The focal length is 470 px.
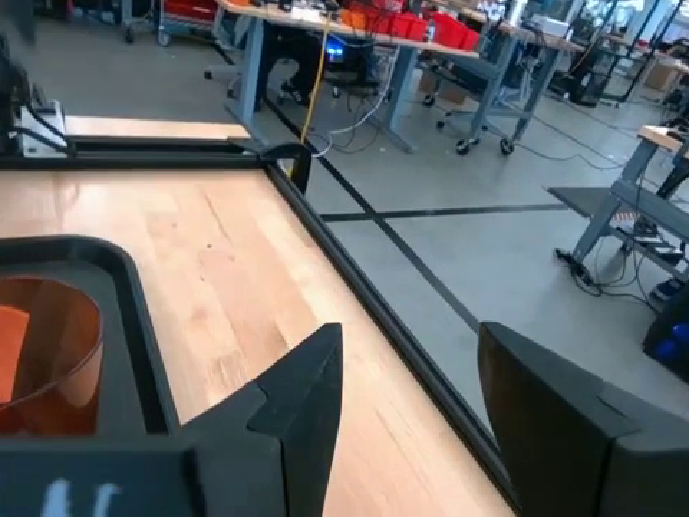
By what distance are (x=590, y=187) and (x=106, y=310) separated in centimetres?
404.1

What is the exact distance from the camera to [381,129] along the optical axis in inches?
142.22

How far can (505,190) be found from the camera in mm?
3245

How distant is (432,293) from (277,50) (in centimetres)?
182.8

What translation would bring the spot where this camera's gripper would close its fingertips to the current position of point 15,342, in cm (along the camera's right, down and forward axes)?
(-20.0, 2.8, 15.7)

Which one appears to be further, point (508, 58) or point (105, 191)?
point (508, 58)

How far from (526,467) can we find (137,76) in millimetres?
3687

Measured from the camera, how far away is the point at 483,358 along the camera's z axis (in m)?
0.100

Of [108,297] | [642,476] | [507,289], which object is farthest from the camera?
[507,289]

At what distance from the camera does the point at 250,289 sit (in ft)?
1.735

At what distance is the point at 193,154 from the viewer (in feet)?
2.415

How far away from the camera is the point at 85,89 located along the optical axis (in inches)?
111.40

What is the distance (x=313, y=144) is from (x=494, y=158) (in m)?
1.589

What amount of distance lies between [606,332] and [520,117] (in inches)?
89.54

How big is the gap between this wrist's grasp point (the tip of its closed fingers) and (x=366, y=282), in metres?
0.449

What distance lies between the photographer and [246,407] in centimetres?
6.6

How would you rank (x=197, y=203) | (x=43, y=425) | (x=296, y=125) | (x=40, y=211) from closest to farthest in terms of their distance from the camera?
1. (x=43, y=425)
2. (x=40, y=211)
3. (x=197, y=203)
4. (x=296, y=125)

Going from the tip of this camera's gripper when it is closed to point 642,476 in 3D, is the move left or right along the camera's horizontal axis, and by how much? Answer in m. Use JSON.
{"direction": "right", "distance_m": 0.018}

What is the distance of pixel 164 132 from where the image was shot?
772 millimetres

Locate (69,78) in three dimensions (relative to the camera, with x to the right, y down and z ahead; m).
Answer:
(-1.713, -1.124, 2.943)

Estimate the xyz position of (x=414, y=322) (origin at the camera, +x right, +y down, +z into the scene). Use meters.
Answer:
(0.281, 0.256, 1.854)

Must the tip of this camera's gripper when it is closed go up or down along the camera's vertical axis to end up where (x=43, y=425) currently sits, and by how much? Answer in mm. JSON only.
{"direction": "down", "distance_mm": 60}

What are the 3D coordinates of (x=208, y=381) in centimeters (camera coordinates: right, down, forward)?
(-12.1, 10.9, 41.7)

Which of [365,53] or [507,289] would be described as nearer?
[507,289]

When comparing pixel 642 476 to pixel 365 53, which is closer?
pixel 642 476

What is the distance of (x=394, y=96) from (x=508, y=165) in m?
1.083

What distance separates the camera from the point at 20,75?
572mm
